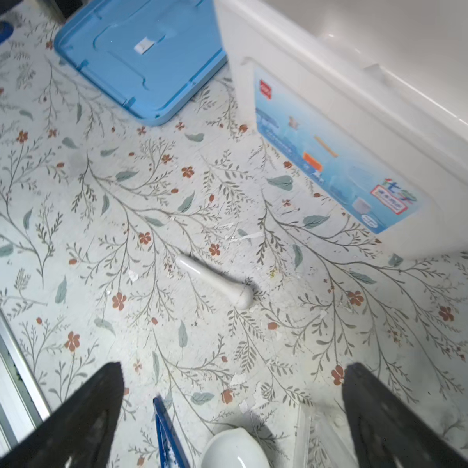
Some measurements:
Report fingertip-to-white pestle at x=238, y=291 range. Give it in cm.
Answer:
17.9 centimetres.
Report fingertip-to-small white dish at x=233, y=449 range. Give it in cm.
Answer:
21.5 centimetres.
